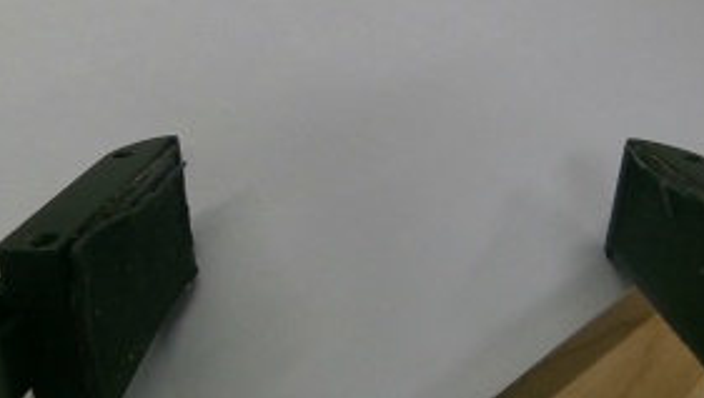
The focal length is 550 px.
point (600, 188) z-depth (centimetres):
11.3
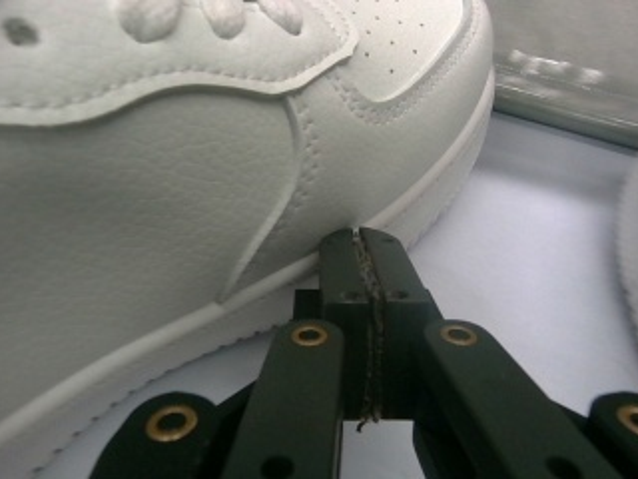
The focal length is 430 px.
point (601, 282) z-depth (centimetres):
13.4
